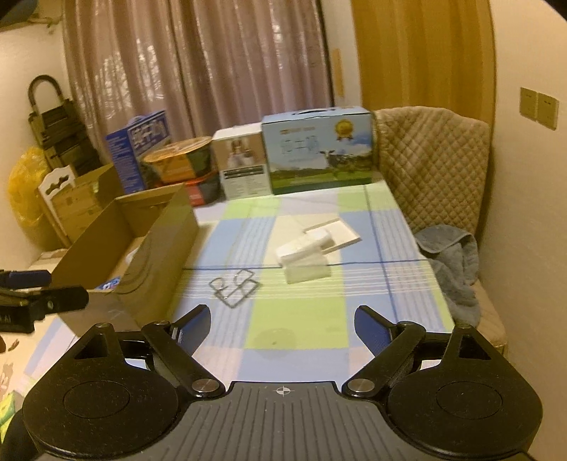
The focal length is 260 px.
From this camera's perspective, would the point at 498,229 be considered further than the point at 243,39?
No

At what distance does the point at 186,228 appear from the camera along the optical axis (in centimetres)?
56.2

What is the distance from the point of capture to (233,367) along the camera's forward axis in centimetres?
33.7

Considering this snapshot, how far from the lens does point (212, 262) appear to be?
0.530m

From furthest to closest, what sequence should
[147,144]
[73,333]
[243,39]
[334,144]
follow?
1. [243,39]
2. [147,144]
3. [334,144]
4. [73,333]

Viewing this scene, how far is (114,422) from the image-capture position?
38mm

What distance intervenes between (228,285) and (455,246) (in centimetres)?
72.0

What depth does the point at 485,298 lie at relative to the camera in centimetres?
67.7

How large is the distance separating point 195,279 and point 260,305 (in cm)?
15.4

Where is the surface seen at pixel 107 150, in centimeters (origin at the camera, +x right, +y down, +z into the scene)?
(-138.4, -74.1, 166.5)

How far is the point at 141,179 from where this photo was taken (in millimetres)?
672

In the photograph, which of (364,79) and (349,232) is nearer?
(349,232)

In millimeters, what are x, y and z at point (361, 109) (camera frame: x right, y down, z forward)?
(208, -357, 611)

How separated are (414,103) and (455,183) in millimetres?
295

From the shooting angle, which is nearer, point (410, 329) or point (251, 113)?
point (410, 329)

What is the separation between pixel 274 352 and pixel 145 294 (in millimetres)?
219

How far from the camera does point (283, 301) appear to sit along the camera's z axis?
42.4cm

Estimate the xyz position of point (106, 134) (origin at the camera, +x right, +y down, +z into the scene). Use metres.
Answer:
(-1.356, -0.850, 1.578)

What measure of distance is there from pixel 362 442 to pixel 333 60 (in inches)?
49.26

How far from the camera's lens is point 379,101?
2.212 ft

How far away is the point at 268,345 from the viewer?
36.1 cm

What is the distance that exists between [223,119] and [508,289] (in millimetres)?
1706

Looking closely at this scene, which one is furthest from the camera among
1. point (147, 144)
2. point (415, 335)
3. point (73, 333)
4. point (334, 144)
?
point (147, 144)
